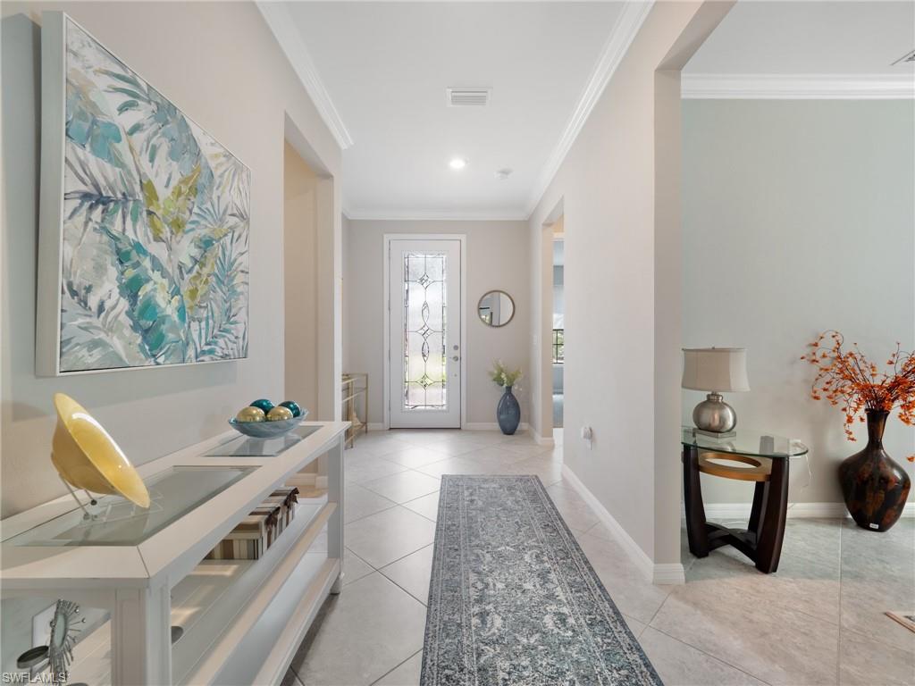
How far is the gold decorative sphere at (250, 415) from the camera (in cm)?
140.0
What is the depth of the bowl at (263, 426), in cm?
146.4
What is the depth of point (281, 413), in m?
1.407
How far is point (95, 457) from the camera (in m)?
0.719
